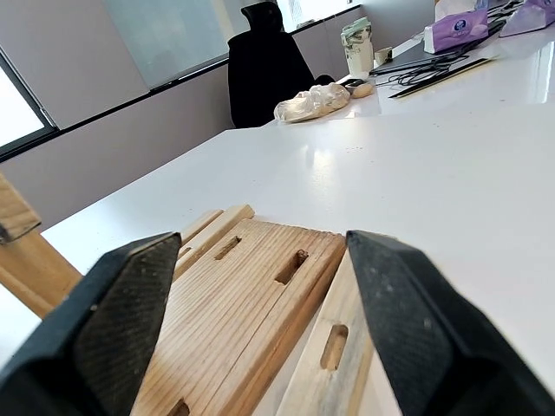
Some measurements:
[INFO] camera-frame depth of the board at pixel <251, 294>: 0.209 meters.
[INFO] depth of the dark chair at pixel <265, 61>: 1.220 meters.
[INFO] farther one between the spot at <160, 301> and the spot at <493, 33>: The spot at <493, 33>.
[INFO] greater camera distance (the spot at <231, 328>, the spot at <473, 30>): The spot at <473, 30>.
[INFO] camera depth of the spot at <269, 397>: 0.162 meters.
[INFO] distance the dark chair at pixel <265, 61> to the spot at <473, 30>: 0.836 meters.
